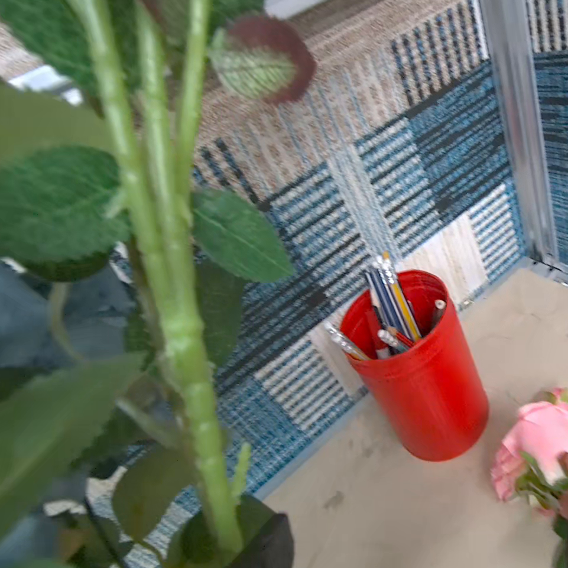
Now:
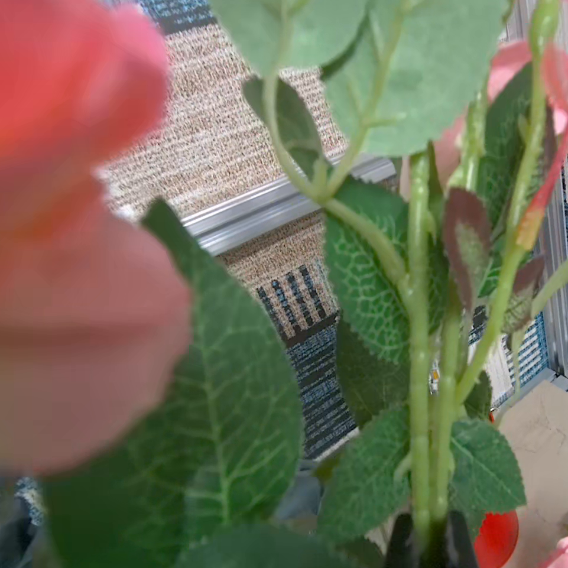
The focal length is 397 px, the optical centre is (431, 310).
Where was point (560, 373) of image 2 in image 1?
[538, 260]
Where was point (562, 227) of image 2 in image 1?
[531, 86]
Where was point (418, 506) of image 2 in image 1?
moved
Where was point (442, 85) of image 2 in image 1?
out of view
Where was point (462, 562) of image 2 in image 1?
on the gripper
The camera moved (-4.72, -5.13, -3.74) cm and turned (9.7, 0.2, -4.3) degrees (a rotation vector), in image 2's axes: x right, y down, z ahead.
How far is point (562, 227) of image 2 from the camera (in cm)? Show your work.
In image 1: (531, 86)
Lens distortion: small, but non-square pixels can throw off triangulation
Estimated depth ≈ 54.9 cm
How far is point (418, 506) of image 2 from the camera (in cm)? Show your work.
In image 1: it moved, so can't triangulate
Estimated depth ≈ 8.6 cm
